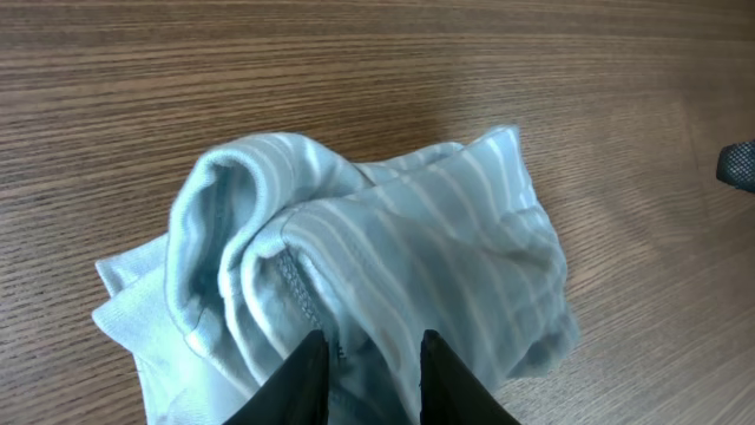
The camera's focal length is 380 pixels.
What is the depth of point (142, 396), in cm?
12.3
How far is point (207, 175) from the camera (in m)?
0.09
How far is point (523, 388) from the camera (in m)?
0.19
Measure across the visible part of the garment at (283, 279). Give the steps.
Actual span ≈ 15.4 cm
Edge pixels: (105, 284), (565, 272)
Span in pixels = √((565 - 105)² + (284 - 272)²) = 460 px
